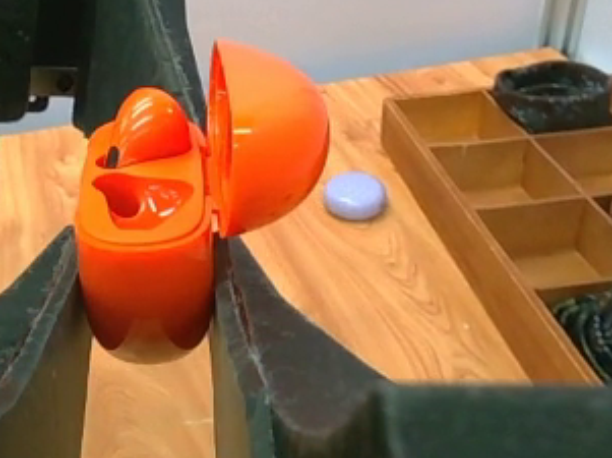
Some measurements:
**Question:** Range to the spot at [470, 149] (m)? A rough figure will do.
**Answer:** 0.64m

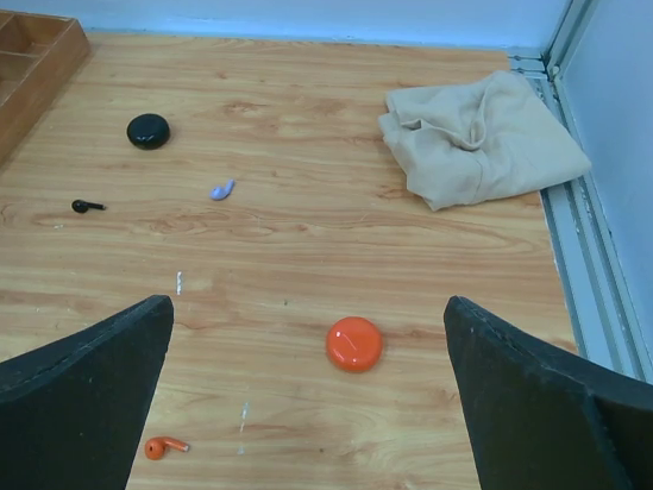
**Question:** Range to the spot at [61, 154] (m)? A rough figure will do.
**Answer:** 0.55m

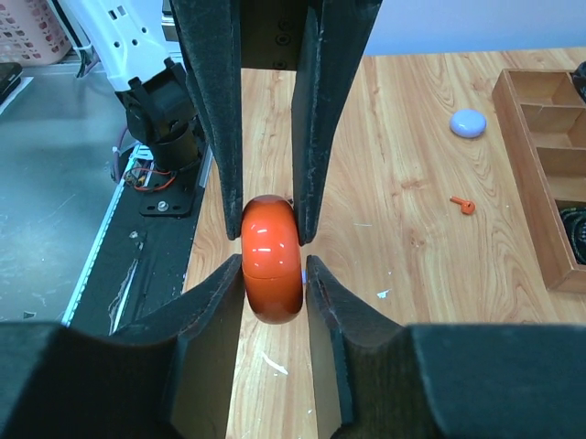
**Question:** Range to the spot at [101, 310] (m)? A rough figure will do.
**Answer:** 0.39m

